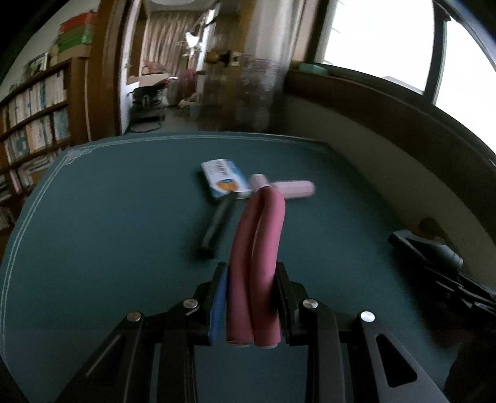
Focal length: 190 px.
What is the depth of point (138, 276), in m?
0.160
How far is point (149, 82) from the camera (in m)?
2.740
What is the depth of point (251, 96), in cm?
53.2
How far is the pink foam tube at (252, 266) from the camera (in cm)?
11.6
